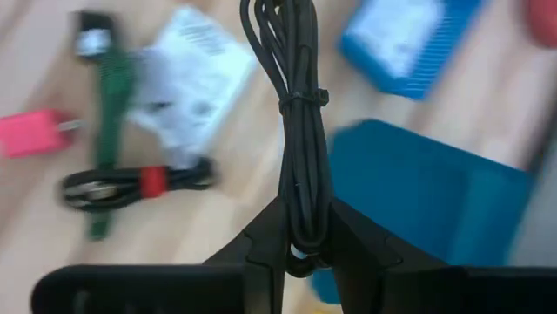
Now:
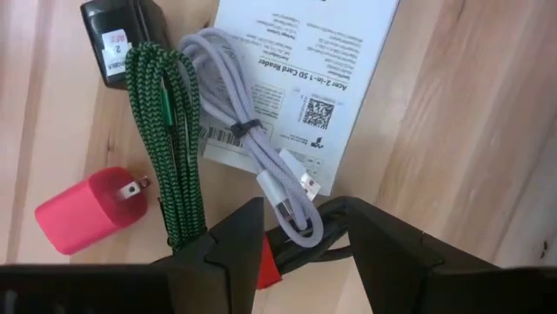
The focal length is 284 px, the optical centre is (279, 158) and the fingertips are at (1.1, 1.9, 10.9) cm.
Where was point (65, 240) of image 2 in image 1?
[14, 146]
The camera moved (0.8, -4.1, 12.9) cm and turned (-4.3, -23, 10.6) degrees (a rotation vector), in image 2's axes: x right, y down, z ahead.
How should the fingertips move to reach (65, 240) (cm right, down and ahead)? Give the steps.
Same point in image 1: (14, 146)
Lens distortion: small
With the camera's turn undone = (14, 146) rotated by (4.3, 23, -10.6) degrees = (175, 159)
Shift in x = 175 - 65 = 110 px
Pixels from centre = 175 - 279 = -104 px
Depth = (focal length · move right - pixels from centre · move ahead) / shift = (284 · 0.8 - (-104) · 12.9) / 110 = (227.2 - (-1341.6)) / 110 = 1568.8 / 110 = 14.3 cm
Right of the camera = (x - centre x) · depth / focal length = (65 - 279) · 14.3 / 284 = -10.8 cm
Down from the camera = (y - centre y) · depth / focal length = (240 - 158) · 14.3 / 284 = 4.1 cm
Offset = (right, down, depth) - fingertips = (-10.8, 4.1, 14.3) - (1.1, 1.9, 10.9) = (-11.9, 2.2, 3.4) cm
Is that point where the fingertips would close? no
